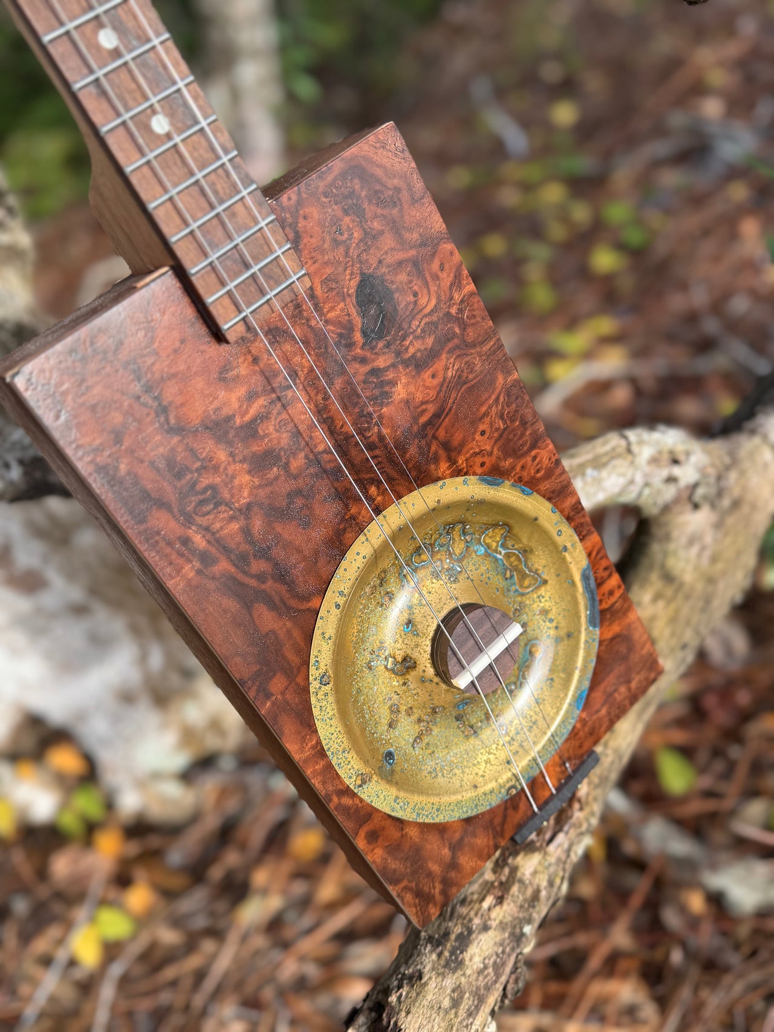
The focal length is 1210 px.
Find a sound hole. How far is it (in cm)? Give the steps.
Position in the image: (474, 648)
Opposite edges: (464, 690), (484, 606)
Size in pixels = √((484 − 464)² + (690 − 606)²) = 86 px
Real size ≈ 3.1 cm
Depth = focal length × real size / size in pixels = 1210 × 3.1 / 86 = 43.6 cm
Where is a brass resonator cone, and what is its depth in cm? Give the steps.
Position in the image: (406, 668)
Opposite edges: (393, 814), (511, 486)
Size in pixels = √((511 − 393)² + (814 − 486)²) = 349 px
Real size ≈ 12.7 cm
Depth = focal length × real size / size in pixels = 1210 × 12.7 / 349 = 44.0 cm
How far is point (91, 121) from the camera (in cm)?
36.7
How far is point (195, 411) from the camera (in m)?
0.39
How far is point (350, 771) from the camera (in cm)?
41.9
